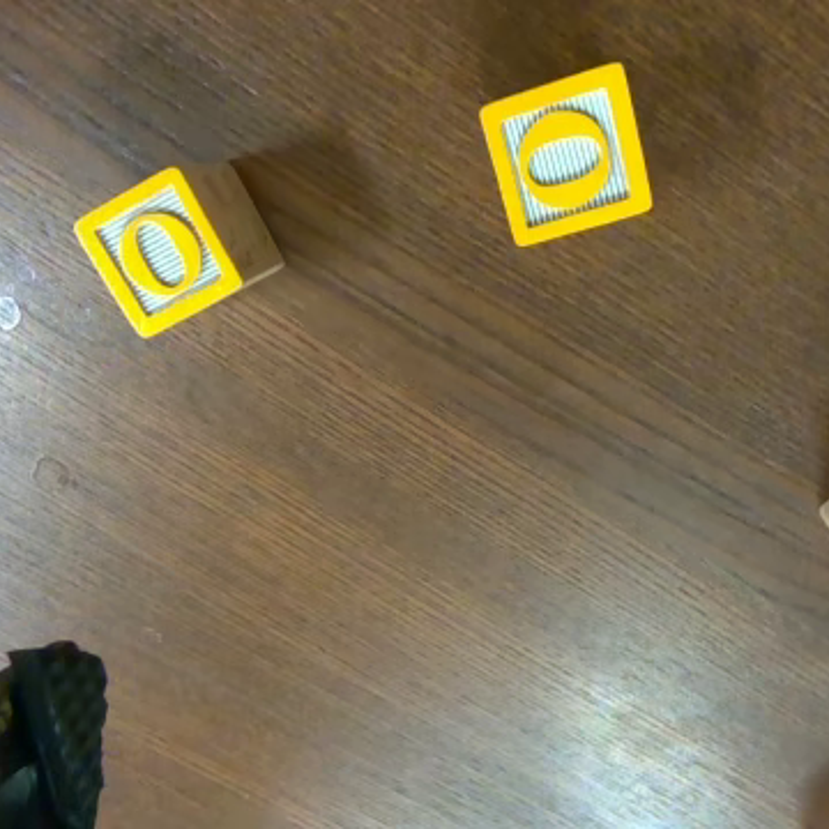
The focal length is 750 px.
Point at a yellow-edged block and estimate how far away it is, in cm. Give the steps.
Location: (176, 240)
Opposite edges: (107, 282), (250, 203)
Size in pixels = sqrt((250 - 107)^2 + (282 - 203)^2) = 163 px
Real size ≈ 3.9 cm
Depth = focal length * real size / size in pixels = 750 * 3.9 / 163 = 17.9 cm
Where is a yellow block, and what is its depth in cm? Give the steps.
Location: (558, 127)
Opposite edges: (549, 83), (588, 228)
Size in pixels = sqrt((588 - 549)^2 + (228 - 83)^2) = 150 px
Real size ≈ 3.0 cm
Depth = focal length * real size / size in pixels = 750 * 3.0 / 150 = 15.0 cm
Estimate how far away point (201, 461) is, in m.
0.223
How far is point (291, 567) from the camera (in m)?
0.233
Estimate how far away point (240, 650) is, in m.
0.246
